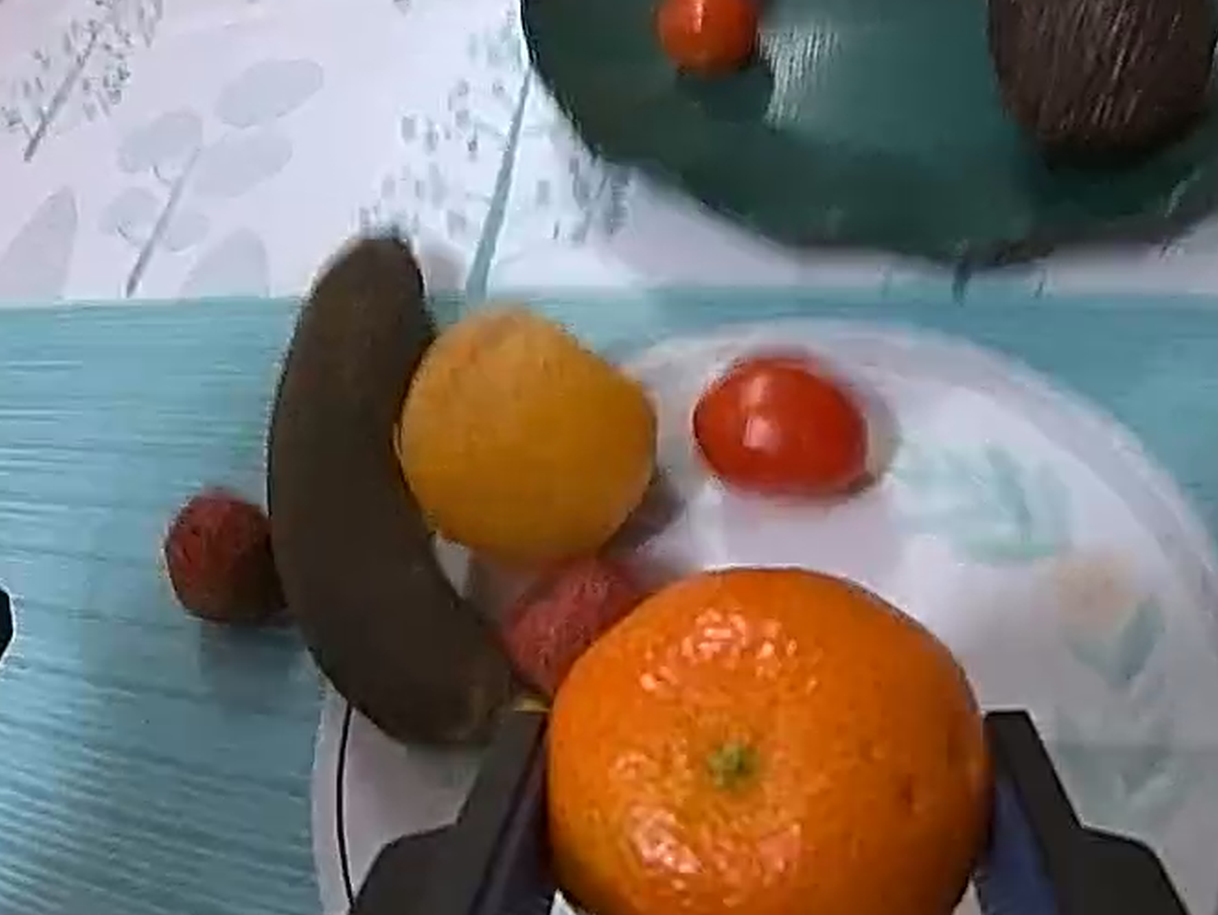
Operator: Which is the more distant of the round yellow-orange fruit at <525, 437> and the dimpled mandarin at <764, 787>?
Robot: The round yellow-orange fruit.
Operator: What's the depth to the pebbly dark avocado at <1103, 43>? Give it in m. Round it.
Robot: Approximately 0.24 metres.
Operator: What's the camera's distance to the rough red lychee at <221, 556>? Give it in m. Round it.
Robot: Approximately 0.23 metres.
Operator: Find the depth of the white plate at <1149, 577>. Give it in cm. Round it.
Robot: Approximately 23 centimetres.
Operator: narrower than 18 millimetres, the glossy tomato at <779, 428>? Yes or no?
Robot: No.
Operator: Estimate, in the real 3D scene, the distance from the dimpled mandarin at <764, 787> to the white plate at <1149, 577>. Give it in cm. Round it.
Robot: Approximately 15 centimetres.
